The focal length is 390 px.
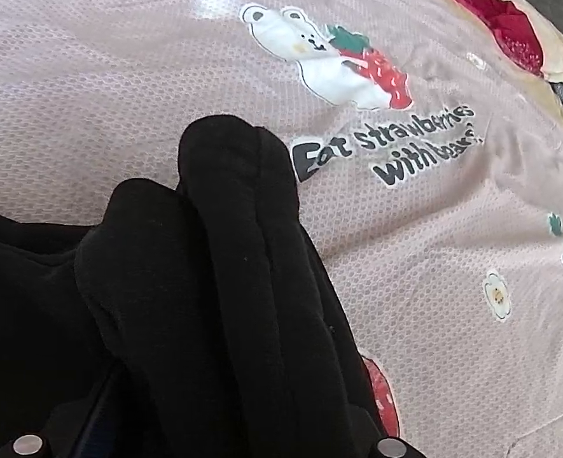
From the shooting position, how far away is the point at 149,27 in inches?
9.69

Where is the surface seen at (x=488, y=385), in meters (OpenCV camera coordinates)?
(0.132, 0.089, 0.205)

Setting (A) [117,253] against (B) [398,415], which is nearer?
(A) [117,253]

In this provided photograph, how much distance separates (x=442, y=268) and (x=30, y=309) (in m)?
0.22

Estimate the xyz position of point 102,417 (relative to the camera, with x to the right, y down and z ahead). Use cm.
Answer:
(-4.2, 4.5, 7.9)

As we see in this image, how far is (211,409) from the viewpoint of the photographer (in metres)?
0.09

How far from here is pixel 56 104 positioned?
0.601ft

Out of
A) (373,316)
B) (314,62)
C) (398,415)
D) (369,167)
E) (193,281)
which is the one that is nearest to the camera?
(193,281)

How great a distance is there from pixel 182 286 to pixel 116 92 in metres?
0.15

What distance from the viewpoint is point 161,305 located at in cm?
10.1

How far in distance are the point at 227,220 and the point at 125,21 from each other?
21.8 cm

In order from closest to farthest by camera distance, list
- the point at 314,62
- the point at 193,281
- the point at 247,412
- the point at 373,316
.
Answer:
the point at 247,412 → the point at 193,281 → the point at 373,316 → the point at 314,62

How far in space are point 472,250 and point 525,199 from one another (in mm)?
130

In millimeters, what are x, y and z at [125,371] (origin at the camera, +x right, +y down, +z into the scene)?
(-43, 40, 98)

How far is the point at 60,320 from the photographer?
115 millimetres

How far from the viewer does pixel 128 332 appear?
96mm

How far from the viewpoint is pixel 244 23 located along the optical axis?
0.942 ft

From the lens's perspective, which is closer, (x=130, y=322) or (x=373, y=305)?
(x=130, y=322)

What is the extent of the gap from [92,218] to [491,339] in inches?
9.56

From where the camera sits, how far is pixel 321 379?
90mm

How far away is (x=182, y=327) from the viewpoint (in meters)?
0.10

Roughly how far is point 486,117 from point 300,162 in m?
0.29

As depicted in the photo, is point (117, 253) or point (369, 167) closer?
point (117, 253)
